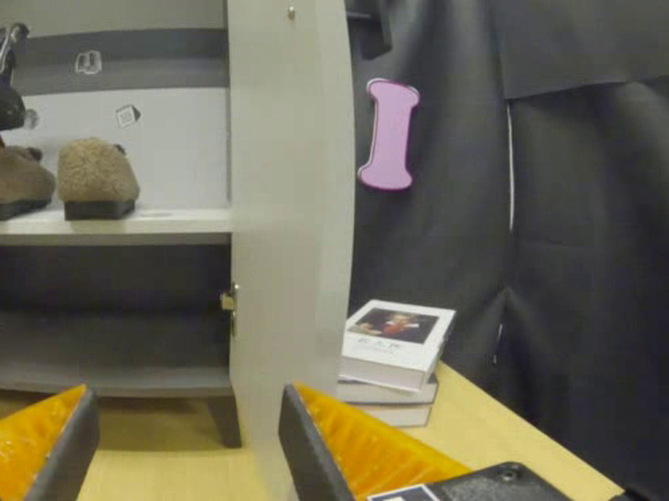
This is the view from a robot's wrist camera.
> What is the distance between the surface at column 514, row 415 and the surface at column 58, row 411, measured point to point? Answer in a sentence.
The actual distance between the surface at column 514, row 415 and the surface at column 58, row 411 is close to 62.4 cm.
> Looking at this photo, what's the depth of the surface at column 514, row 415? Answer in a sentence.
By my estimate, the surface at column 514, row 415 is 56.2 cm from the camera.
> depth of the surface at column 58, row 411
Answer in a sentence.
The range from the camera to the surface at column 58, row 411 is 10.8 cm.
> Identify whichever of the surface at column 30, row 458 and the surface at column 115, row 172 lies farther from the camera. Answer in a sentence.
Looking at the surface at column 30, row 458 and the surface at column 115, row 172, the one further back is the surface at column 115, row 172.
